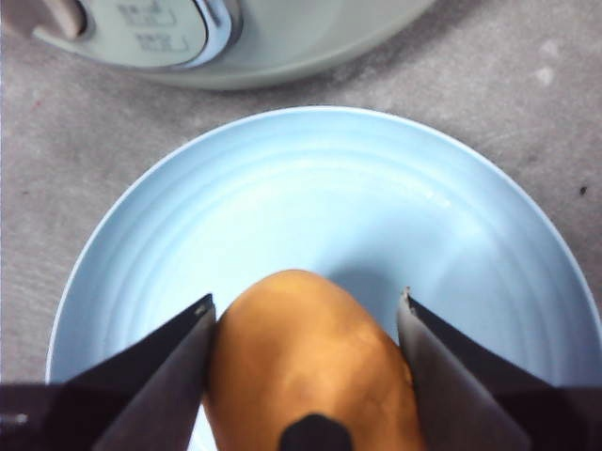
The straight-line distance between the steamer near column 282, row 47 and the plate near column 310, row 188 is 5.8 cm.
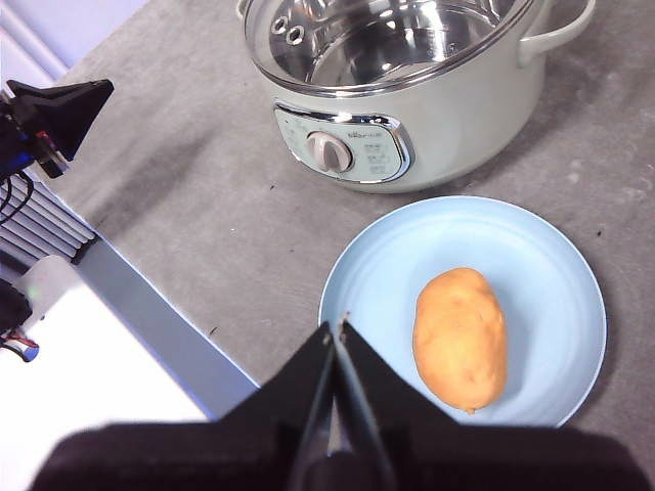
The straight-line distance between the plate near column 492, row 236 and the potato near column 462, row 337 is 11.7 cm.
